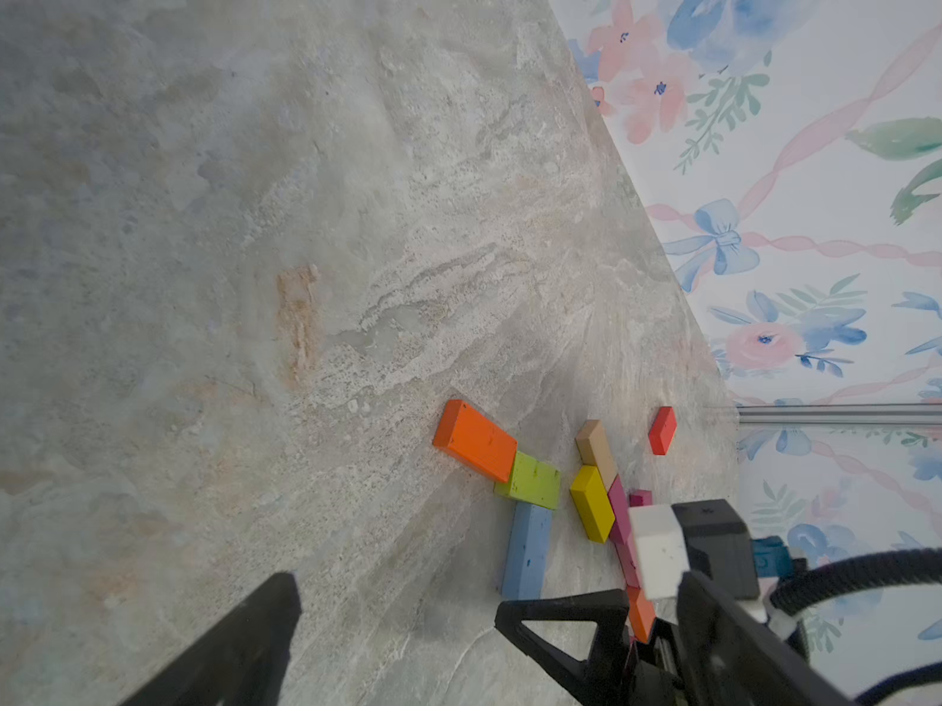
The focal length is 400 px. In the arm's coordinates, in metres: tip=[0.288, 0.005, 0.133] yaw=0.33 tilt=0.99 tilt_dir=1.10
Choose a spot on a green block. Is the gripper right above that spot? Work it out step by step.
Green block: at (535, 480)
Spot straight below the gripper: (288, 513)
Offset right in the image ≈ 0.163 m
Offset up in the image ≈ 0.000 m
Image right, in the arm's axes = (cos(yaw), sin(yaw)) = (cos(0.33), sin(0.33)) = (0.946, 0.324)
Image up, in the arm's axes = (-sin(yaw), cos(yaw)) = (-0.324, 0.946)
Move = offset right · image right + offset up · image up = 0.163 · (0.946, 0.324) + 0.000 · (-0.324, 0.946) = (0.154, 0.053) m
Target = tip + move = (0.288, 0.005) + (0.154, 0.053) = (0.442, 0.058) m
Distance to move = √(0.154² + 0.053²) = 0.163 m
Lined up (within 0.02 m)? 0.163 ≥ 0.02, so no
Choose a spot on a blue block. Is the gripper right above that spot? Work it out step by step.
Blue block: at (523, 581)
Spot straight below the gripper: (288, 513)
Offset right in the image ≈ 0.150 m
Offset up in the image ≈ -0.061 m
Image right, in the arm's axes = (cos(yaw), sin(yaw)) = (cos(0.33), sin(0.33)) = (0.946, 0.324)
Image up, in the arm's axes = (-sin(yaw), cos(yaw)) = (-0.324, 0.946)
Move = offset right · image right + offset up · image up = 0.150 · (0.946, 0.324) + (-0.061) · (-0.324, 0.946) = (0.162, -0.009) m
Target = tip + move = (0.288, 0.005) + (0.162, -0.009) = (0.450, -0.004) m
Distance to move = √(0.162² + (-0.009)²) = 0.162 m
Lined up (within 0.02 m)? 0.162 ≥ 0.02, so no
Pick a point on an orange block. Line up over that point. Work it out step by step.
Orange block: at (468, 435)
Spot straight below the gripper: (288, 513)
Offset right in the image ≈ 0.095 m
Offset up in the image ≈ 0.031 m
Image right, in the arm's axes = (cos(yaw), sin(yaw)) = (cos(0.33), sin(0.33)) = (0.946, 0.324)
Image up, in the arm's axes = (-sin(yaw), cos(yaw)) = (-0.324, 0.946)
Move = offset right · image right + offset up · image up = 0.095 · (0.946, 0.324) + 0.031 · (-0.324, 0.946) = (0.080, 0.060) m
Target = tip + move = (0.288, 0.005) + (0.080, 0.060) = (0.368, 0.065) m
Distance to move = √(0.080² + 0.060²) = 0.100 m
Lined up before moving (within 0.02 m)? 0.100 ≥ 0.02, so no
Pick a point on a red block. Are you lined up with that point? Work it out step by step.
Red block: at (661, 433)
Spot straight below the gripper: (288, 513)
Offset right in the image ≈ 0.423 m
Offset up in the image ≈ 0.028 m
Image right, in the arm's axes = (cos(yaw), sin(yaw)) = (cos(0.33), sin(0.33)) = (0.946, 0.324)
Image up, in the arm's axes = (-sin(yaw), cos(yaw)) = (-0.324, 0.946)
Move = offset right · image right + offset up · image up = 0.423 · (0.946, 0.324) + 0.028 · (-0.324, 0.946) = (0.391, 0.164) m
Target = tip + move = (0.288, 0.005) + (0.391, 0.164) = (0.679, 0.169) m
Distance to move = √(0.391² + 0.164²) = 0.424 m
Lined up (within 0.02 m)? 0.424 ≥ 0.02, so no
